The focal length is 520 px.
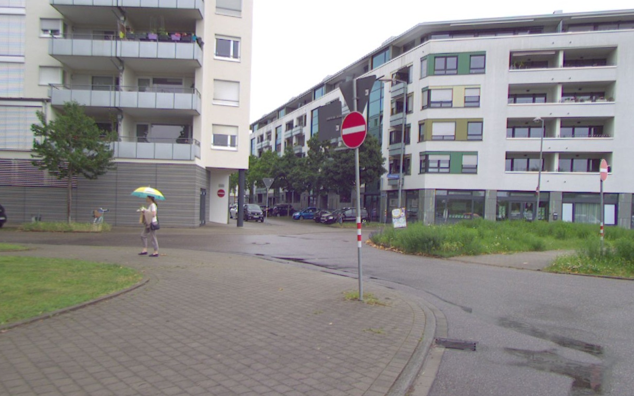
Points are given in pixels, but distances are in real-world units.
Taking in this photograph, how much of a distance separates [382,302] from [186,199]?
22328mm

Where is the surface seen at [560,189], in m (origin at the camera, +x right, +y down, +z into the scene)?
(20.18, -0.62, 44.32)

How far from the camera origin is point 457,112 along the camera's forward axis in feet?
152

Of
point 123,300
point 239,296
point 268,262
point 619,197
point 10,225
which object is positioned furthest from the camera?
point 619,197

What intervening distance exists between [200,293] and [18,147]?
25.9m

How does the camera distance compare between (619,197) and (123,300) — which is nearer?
(123,300)

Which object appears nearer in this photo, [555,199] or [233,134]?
[233,134]

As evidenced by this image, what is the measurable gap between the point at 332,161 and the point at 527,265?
108ft

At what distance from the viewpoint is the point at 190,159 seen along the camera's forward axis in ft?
95.5

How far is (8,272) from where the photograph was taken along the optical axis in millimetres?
8752

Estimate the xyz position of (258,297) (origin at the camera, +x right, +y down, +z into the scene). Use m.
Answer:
(-0.94, 1.53, 8.11)

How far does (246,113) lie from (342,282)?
2418 cm

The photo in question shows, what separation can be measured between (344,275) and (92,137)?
19953mm

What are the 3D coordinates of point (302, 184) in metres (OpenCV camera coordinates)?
(-1.59, -1.40, 55.09)

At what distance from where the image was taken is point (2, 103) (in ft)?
93.7

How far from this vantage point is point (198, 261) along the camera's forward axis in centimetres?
1320

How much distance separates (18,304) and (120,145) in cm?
2411

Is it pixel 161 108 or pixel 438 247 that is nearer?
pixel 438 247

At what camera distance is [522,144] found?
45072 millimetres

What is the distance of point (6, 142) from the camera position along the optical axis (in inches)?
1127

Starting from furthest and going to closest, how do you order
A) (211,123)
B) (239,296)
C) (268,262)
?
(211,123) > (268,262) > (239,296)

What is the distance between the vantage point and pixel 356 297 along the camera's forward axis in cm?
887

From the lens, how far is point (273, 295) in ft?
27.6
